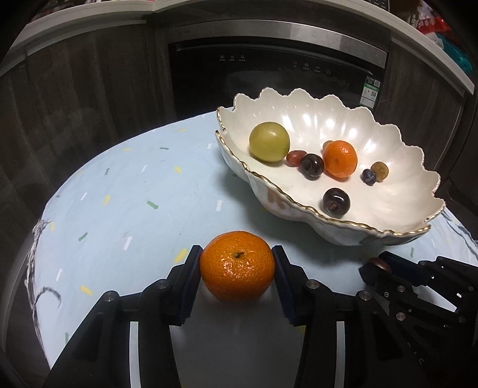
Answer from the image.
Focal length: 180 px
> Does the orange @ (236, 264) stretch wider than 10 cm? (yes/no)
No.
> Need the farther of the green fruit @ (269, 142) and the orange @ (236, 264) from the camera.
The green fruit.
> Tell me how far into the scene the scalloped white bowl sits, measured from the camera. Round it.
About 16 cm.
